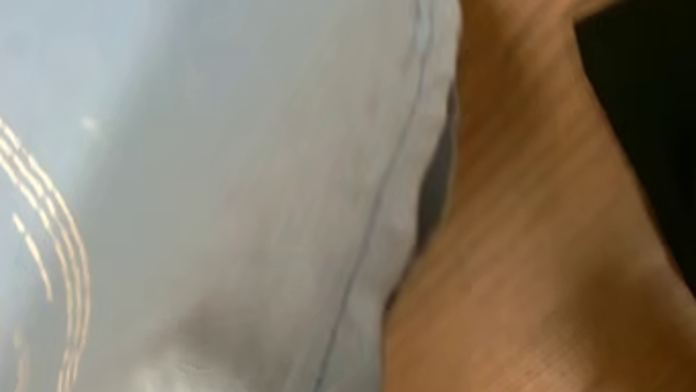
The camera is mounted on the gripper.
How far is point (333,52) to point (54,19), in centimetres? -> 15.0 centimetres.
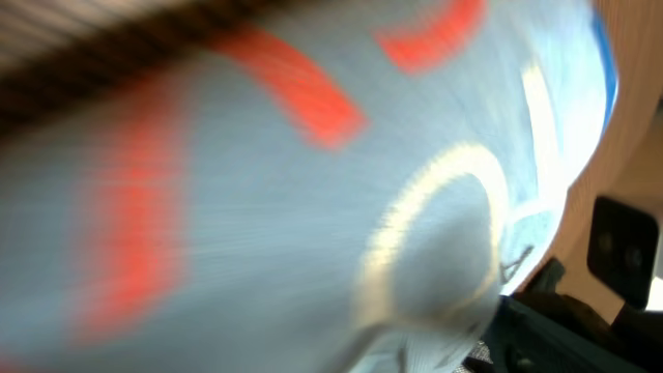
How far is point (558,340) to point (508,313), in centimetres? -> 1.7 centimetres.
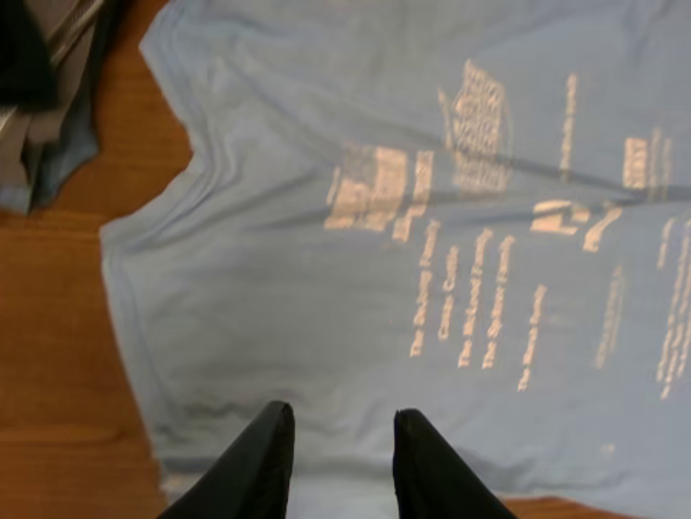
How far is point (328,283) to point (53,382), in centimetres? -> 22.2 centimetres.
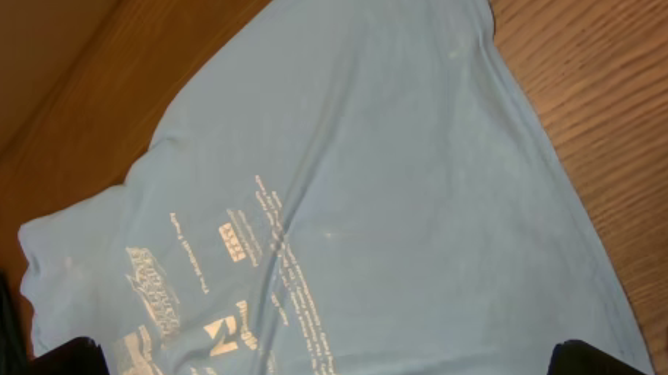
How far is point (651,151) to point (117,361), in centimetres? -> 60.0 centimetres.
